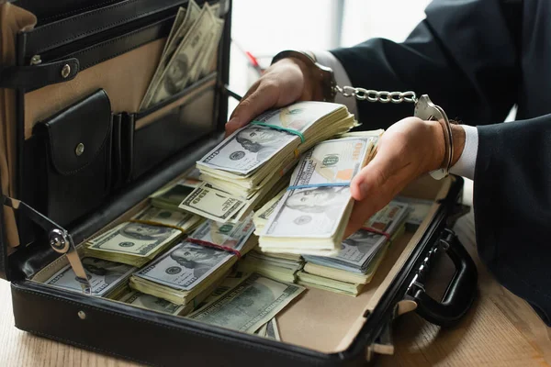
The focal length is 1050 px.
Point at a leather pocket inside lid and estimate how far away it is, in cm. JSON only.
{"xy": [74, 159], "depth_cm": 94.2}
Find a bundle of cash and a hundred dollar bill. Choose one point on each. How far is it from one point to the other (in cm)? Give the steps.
Bundle of cash: pixel (261, 159), depth ≈ 95.7 cm
Hundred dollar bill: pixel (264, 139), depth ≈ 99.3 cm
Difference in the image plane ≈ 2.0 cm
Depth difference = 99.3 - 95.7 = 3.6 cm
Straight-line distance = √(difference in the image plane² + depth difference²) = √(2.0² + 3.6²) = 4.1 cm
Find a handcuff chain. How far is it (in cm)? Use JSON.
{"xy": [376, 94], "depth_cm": 104.8}
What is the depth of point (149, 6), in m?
1.001
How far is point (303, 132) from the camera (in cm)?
98.6
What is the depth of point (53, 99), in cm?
91.0
